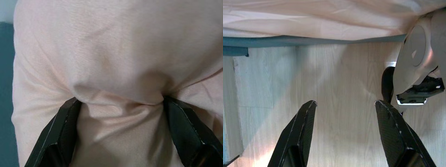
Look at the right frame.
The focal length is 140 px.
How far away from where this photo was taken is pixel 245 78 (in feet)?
1.975

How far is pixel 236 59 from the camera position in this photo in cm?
59.5

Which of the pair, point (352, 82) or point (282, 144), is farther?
point (352, 82)

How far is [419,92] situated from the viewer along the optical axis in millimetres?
272

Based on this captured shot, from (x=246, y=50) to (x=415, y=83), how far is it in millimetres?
603

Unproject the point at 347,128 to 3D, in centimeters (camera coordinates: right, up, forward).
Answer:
(4.7, -18.0, 56.7)

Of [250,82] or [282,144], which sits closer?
[282,144]

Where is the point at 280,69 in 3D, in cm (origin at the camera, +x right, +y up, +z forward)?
(-22.2, 5.7, 57.8)

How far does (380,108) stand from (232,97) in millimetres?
683

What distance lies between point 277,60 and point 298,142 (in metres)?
0.565

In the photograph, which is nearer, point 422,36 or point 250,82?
point 422,36

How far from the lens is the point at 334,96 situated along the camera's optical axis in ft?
1.849

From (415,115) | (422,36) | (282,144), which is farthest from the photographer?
(415,115)

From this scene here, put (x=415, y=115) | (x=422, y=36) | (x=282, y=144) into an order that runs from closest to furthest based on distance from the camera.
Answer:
(x=282, y=144)
(x=422, y=36)
(x=415, y=115)

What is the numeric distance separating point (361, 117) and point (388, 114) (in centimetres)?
48.4

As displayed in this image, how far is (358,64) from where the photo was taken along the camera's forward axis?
1.778 ft

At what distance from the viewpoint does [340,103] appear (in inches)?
22.13

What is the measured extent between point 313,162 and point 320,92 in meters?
0.310

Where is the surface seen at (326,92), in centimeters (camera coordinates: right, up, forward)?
(-3.6, -3.5, 56.6)

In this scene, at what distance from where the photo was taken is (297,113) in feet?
0.281

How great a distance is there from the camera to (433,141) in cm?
53.5

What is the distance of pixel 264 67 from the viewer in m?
0.585

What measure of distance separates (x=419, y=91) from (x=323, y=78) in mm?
361
